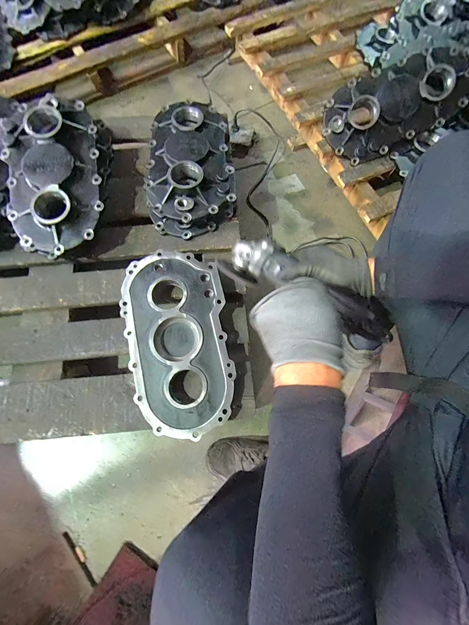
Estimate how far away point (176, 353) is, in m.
0.560
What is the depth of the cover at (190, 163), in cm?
70.5
